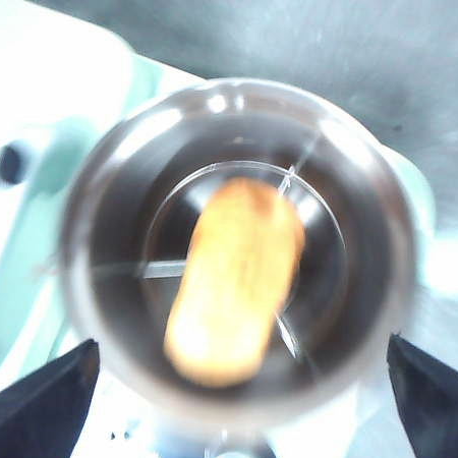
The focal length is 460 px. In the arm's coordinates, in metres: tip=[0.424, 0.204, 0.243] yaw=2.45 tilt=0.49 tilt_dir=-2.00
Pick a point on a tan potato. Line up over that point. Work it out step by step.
Tan potato: pixel (232, 282)
Spot straight below the gripper: (268, 328)
Error right in the image ~ -0.014 m
Error up in the image ~ 0.021 m
Image right, in the arm's axes = (cos(yaw), sin(yaw)) = (cos(2.45), sin(2.45)) = (-0.770, 0.638)
Image up, in the arm's axes = (-sin(yaw), cos(yaw)) = (-0.638, -0.770)
Move = error right * image right + error up * image up = -0.014 * (-0.770, 0.638) + 0.021 * (-0.638, -0.770) = (-0.003, -0.025) m
Goal = tip + move = (0.424, 0.204) + (-0.003, -0.025) = (0.421, 0.179) m
Distance to move = sqrt((-0.003)**2 + (-0.025)**2) = 0.025 m
Lined up before the move (within 0.02 m)? 0.025 >= 0.02, so no
